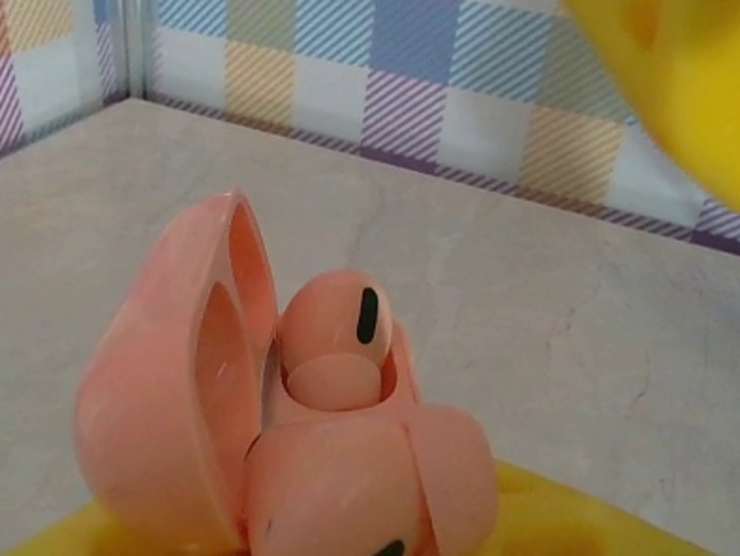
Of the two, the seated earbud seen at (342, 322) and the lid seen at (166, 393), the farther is the seated earbud.
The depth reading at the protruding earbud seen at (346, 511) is 57 mm.
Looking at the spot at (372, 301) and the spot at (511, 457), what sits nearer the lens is the spot at (372, 301).
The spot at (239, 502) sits 63 mm from the camera.
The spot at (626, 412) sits 478 mm from the camera.
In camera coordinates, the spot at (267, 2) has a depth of 773 mm.
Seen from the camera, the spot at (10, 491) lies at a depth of 380 mm.
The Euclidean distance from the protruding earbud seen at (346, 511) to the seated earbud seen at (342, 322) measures 41 mm.
